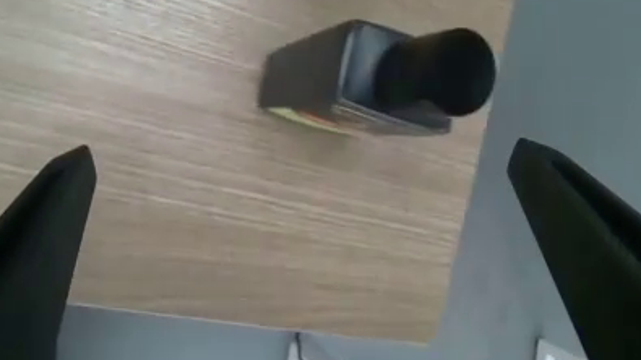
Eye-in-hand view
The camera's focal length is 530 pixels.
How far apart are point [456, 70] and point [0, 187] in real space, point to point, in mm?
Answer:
219 mm.
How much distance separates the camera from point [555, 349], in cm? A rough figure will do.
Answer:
144 cm.
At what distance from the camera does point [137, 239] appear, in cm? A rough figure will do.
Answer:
28 cm.
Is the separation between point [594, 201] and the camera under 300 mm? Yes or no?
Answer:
Yes.
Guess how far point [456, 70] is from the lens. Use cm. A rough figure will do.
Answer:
20 cm.
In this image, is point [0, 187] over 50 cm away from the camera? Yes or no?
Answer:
No.
